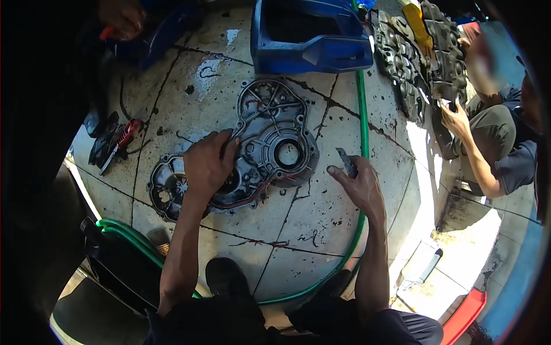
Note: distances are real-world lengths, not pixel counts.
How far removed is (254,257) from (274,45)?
1.602ft

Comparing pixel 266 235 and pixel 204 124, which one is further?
pixel 266 235

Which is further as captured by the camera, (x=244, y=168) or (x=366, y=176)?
(x=244, y=168)

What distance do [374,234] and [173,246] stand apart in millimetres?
386

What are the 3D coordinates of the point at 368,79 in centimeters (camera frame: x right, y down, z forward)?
(26.4, -29.4, 40.8)

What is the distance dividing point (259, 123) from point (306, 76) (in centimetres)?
17.2

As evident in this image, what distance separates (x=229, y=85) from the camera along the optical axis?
344 millimetres

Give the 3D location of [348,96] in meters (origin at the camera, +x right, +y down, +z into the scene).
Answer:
(0.186, -0.223, 0.411)

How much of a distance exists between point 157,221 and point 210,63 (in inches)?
15.92

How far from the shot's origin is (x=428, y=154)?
1.679ft

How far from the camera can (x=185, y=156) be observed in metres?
0.295

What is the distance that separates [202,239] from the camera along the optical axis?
39.3cm

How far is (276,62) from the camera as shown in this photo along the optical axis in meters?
0.287

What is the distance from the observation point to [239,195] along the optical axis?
0.367 meters

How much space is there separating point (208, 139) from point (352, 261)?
53.3 centimetres

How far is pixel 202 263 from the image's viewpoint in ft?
1.321

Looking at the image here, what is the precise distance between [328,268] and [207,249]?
37.1 centimetres

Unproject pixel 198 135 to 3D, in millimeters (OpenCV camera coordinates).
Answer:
(-176, -96, 350)

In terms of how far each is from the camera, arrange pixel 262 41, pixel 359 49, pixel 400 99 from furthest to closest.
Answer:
pixel 400 99 → pixel 359 49 → pixel 262 41

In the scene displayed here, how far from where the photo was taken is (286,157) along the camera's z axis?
404mm

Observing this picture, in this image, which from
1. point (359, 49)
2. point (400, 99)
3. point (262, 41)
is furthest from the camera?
point (400, 99)

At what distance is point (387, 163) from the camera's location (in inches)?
18.65

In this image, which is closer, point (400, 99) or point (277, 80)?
point (277, 80)
